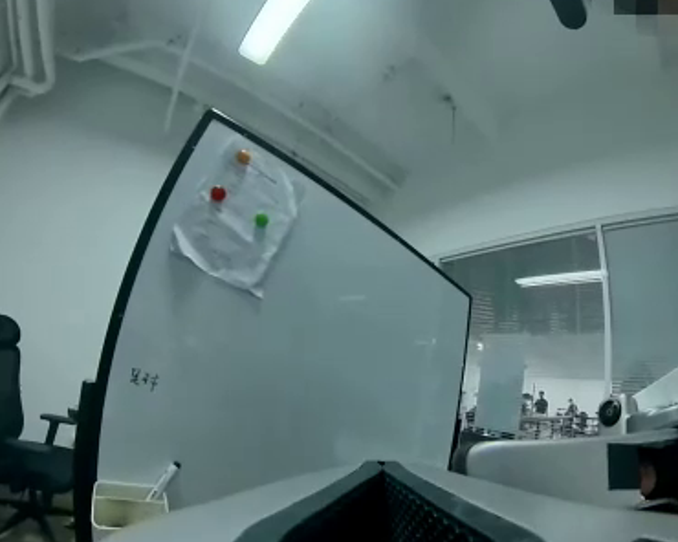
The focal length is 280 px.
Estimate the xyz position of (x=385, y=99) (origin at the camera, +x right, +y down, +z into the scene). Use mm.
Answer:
(390, -1604, 2429)

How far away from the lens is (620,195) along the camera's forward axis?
129.3cm

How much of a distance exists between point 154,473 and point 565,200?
2443mm

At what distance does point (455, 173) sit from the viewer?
8.314 ft

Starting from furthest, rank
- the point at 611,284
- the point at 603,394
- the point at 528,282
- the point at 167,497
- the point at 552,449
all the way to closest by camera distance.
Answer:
the point at 528,282 → the point at 611,284 → the point at 603,394 → the point at 167,497 → the point at 552,449

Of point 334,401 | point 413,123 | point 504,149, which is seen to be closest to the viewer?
point 334,401

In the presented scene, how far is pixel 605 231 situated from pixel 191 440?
220.2cm

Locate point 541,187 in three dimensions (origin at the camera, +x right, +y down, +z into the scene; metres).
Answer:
(1.494, -0.698, 1.782)

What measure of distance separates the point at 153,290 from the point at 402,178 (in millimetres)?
3111

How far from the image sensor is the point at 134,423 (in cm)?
37.3

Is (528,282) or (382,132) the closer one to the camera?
(528,282)

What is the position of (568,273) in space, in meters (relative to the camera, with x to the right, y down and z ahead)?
(1.434, -0.042, 1.409)

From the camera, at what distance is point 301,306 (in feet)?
2.071

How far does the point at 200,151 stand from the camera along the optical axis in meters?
0.543

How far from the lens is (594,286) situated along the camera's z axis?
1.252 meters

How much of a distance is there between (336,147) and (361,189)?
615 mm

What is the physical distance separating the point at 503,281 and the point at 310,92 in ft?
7.827

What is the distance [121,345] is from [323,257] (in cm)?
46.3

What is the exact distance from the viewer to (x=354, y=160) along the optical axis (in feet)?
9.646

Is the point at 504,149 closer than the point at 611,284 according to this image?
No

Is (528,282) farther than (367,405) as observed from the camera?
Yes

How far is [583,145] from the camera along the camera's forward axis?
1.609 metres

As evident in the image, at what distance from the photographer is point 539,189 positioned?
178.7 cm
